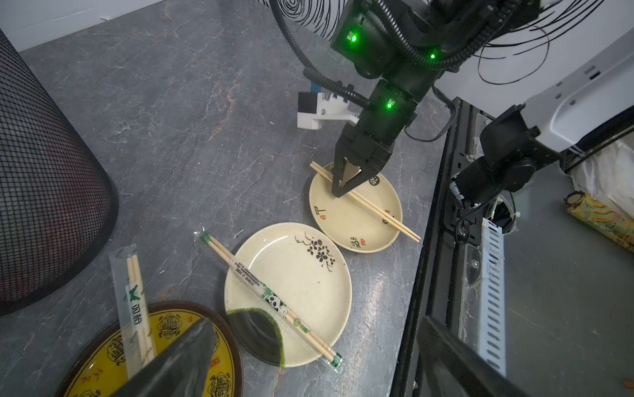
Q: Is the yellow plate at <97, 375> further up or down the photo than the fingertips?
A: Down
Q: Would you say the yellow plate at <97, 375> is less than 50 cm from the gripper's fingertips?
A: Yes
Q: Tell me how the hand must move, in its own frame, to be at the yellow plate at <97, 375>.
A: Left: 19.7 cm, down: 13.5 cm, forward: 5.0 cm
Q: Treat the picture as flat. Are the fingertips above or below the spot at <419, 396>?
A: Above
